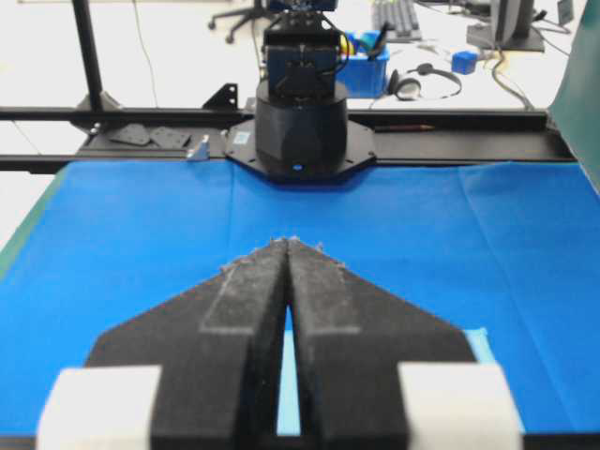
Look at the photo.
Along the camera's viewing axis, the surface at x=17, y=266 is 62.8cm out.
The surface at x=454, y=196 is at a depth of 76.4cm.
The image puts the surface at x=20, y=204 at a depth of 76.3cm.
